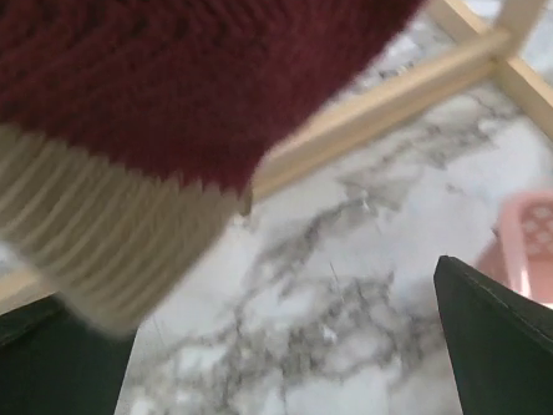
Depth estimate for pixel (386,152), please. Answer: 0.334m
Compute the depth of pixel (360,173) in camera coordinates. Answer: 0.328m
camera to pixel (521,349) distance pls Answer: 0.087m
How much greater is the camera distance to pixel (485,111) than to pixel (519,400)? Answer: 0.257m
Along the viewing direction, how far away is pixel (480,133)? Answer: 0.337m
